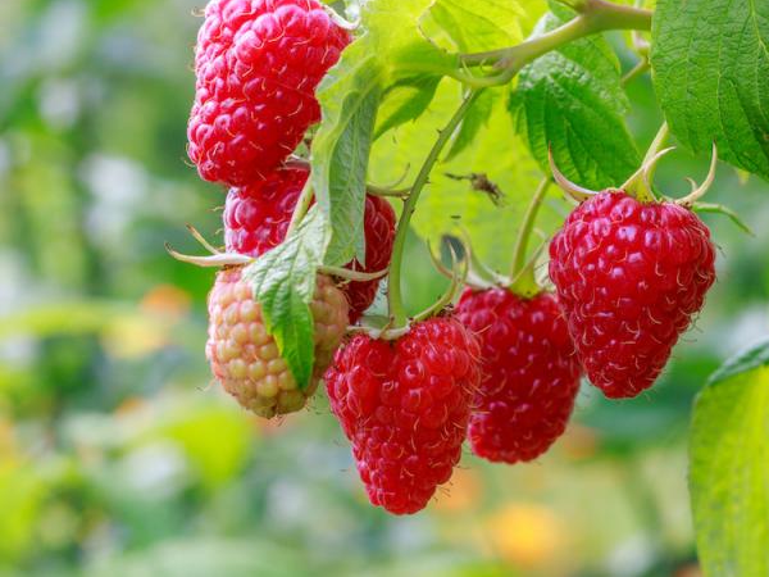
[request] What's the range from the camera to the fruit stalk at (412, 207)? No need to be exact.
[reply] Around 232 millimeters.
[request] In three-dimensional space, how far apart are the fruit stalk at (412, 207) and the raspberry at (258, 80)? No need to be exact.
[reply] Around 23 millimeters.
[request] Who's farther from the camera here, the spot at pixel (708, 444) or the raspberry at (258, 80)?
[reply] The spot at pixel (708, 444).
[request] Judging from the image, how far is the spot at pixel (271, 25) from the spot at pixel (255, 95)? No need to be exact.
[reply] Around 9 millimeters.
[request] camera to the spot at pixel (255, 95) distance pls
No need to be exact.
[reply] Around 230 millimeters.
[request] Guess how far the spot at pixel (271, 25) is from the lens. No need to be exact.
[reply] Around 231 millimeters.
[request] Report the depth value at the spot at pixel (291, 327). No need to be exact.
[reply] Around 211 millimeters.
[request] distance from the spot at pixel (708, 444) to the spot at pixel (291, 327)? No need to be exact.
[reply] Around 91 millimeters.
